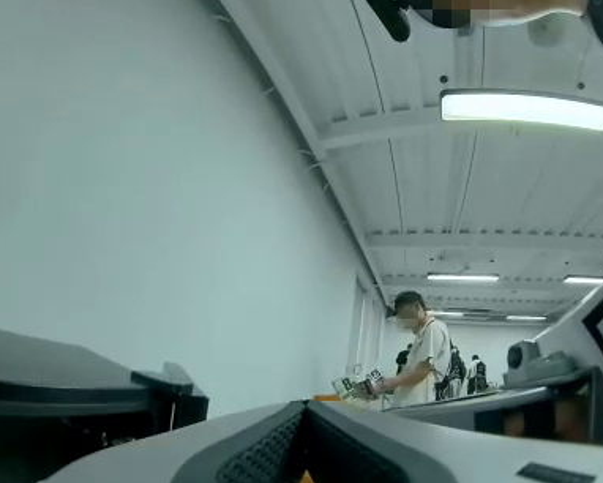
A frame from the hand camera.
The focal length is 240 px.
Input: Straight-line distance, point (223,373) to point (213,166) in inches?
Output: 42 inches
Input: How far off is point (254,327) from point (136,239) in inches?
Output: 33 inches
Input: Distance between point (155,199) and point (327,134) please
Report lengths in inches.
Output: 59 inches
